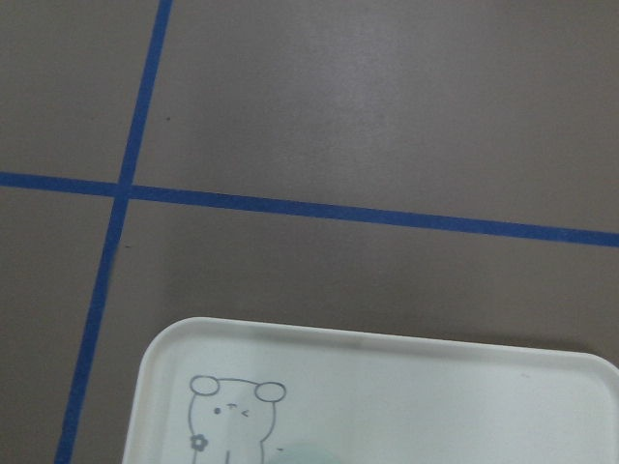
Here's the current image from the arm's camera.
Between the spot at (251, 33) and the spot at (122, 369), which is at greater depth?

the spot at (251, 33)

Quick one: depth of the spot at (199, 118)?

32.6 cm

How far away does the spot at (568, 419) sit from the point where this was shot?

28.2 cm

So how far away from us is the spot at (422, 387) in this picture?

28.5 cm

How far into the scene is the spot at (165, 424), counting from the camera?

27.6 cm

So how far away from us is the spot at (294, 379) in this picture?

28.4 cm

